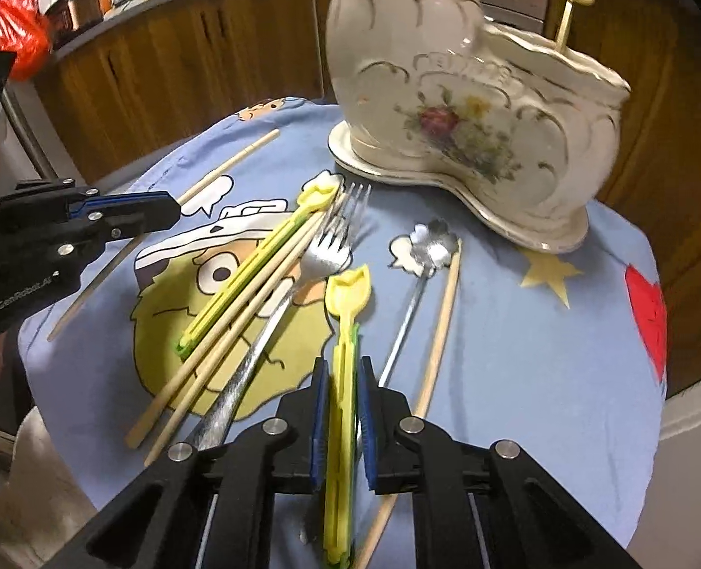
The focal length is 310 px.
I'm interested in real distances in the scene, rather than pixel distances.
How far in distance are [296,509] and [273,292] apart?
0.349 ft

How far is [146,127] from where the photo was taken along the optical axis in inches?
37.95

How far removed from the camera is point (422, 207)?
0.187 metres

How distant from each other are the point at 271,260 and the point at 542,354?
15.3 centimetres

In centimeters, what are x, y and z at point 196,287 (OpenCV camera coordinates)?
(-8.8, 0.1, 16.0)

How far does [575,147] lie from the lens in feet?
0.312

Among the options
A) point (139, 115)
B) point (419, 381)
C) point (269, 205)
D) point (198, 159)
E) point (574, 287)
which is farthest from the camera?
point (139, 115)

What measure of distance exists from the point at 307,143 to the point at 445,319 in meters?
0.179

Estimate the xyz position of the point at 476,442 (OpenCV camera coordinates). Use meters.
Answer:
(0.054, 0.066, 0.109)

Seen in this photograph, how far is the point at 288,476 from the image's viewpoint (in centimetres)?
6.2

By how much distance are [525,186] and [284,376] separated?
0.144m

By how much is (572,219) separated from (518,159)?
0.067 meters

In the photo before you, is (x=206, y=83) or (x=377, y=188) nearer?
(x=377, y=188)

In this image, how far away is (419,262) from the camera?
0.164 m

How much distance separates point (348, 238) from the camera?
17.6 centimetres

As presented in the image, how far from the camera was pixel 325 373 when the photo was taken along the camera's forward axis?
108 millimetres

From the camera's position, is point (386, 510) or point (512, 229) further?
point (512, 229)

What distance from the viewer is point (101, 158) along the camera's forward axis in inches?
37.05

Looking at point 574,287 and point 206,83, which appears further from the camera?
point 206,83

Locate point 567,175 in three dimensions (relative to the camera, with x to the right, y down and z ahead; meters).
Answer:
(0.098, -0.050, 0.106)

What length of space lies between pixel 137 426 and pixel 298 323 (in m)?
0.100

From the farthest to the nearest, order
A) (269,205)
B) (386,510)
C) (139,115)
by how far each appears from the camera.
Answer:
(139,115) > (269,205) > (386,510)

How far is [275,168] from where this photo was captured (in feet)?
0.708
